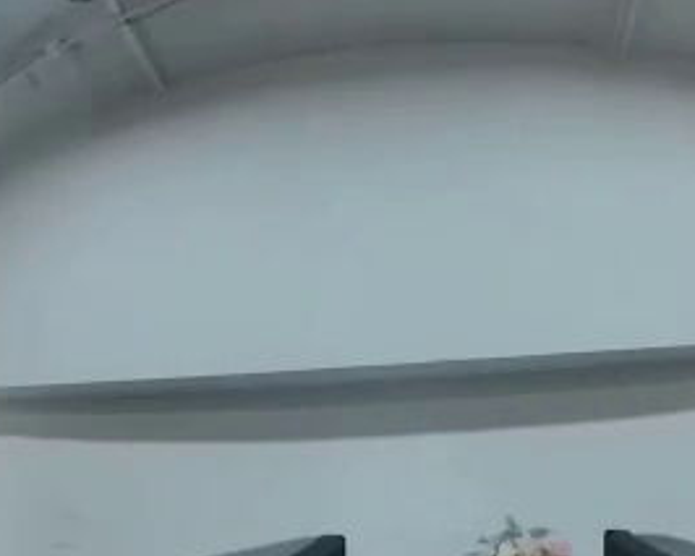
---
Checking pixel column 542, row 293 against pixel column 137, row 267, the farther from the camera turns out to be pixel column 137, row 267.
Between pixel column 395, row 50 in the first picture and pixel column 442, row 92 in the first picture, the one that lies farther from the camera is pixel column 395, row 50 in the first picture.
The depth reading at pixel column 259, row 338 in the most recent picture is 112.1 centimeters.
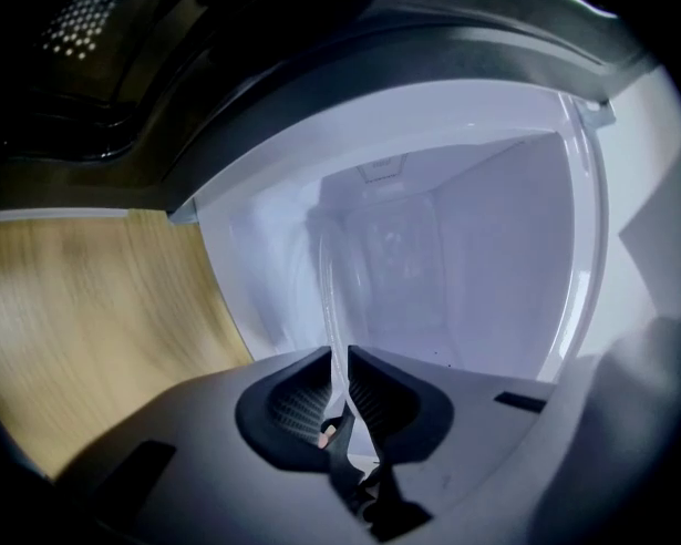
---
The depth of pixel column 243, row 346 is 11.9 centimeters.
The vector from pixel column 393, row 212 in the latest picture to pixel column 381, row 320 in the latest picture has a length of 23.2 centimeters.
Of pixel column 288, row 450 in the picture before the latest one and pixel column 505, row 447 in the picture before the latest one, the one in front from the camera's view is pixel column 505, row 447 in the picture before the latest one.
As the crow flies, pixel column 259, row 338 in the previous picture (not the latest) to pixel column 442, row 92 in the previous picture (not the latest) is 120.0 centimeters.
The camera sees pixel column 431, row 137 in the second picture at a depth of 5.1 centimeters.
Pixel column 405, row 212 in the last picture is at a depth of 28.6 centimeters.
